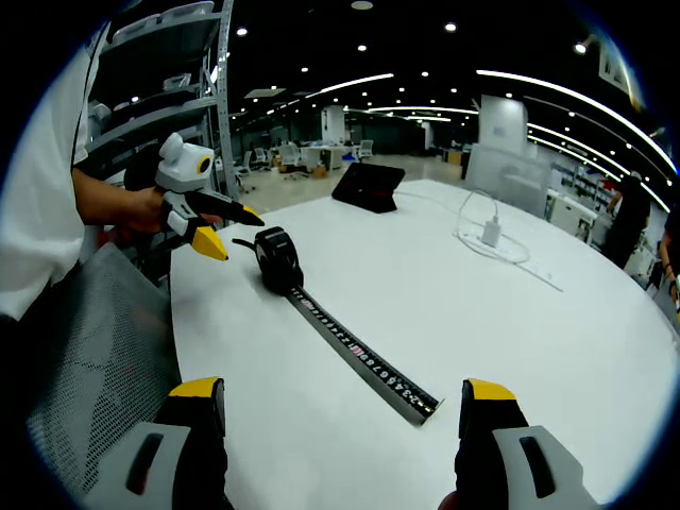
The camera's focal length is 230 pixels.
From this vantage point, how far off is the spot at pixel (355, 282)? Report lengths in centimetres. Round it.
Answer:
34
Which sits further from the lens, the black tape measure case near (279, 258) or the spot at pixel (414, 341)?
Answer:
black tape measure case near (279, 258)
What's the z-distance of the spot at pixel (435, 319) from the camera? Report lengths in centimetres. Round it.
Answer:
27
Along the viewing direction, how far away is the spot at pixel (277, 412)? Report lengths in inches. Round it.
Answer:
7
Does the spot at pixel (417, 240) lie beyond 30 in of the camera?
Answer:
No.
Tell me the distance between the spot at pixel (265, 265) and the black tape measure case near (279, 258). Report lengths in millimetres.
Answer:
43
